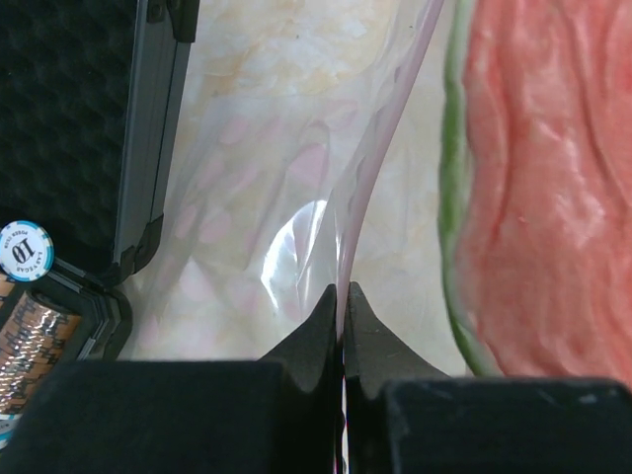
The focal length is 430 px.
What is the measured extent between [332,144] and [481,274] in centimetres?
15.6

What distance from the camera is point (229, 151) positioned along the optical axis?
0.356 meters

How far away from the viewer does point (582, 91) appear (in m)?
0.296

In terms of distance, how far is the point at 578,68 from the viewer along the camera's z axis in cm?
29.7

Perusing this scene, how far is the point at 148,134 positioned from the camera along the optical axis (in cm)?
23.7

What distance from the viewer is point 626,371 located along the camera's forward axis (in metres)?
0.280

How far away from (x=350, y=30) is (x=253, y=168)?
0.484 feet

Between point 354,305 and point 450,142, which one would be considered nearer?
point 354,305

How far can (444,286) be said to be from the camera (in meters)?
0.326

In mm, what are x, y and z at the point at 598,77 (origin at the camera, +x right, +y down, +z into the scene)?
(205, -116, 293)

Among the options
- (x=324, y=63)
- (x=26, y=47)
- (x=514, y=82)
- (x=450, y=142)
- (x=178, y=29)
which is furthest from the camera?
(x=324, y=63)

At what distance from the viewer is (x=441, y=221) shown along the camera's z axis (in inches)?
13.17

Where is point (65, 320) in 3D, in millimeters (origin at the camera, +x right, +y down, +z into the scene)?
(-160, 54, 282)

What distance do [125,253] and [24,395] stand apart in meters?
0.110

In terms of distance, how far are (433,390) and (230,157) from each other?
341mm

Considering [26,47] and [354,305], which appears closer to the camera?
[354,305]

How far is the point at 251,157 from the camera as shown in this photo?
354 millimetres

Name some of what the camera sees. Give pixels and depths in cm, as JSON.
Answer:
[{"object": "bag", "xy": [254, 178], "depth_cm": 35.1}]
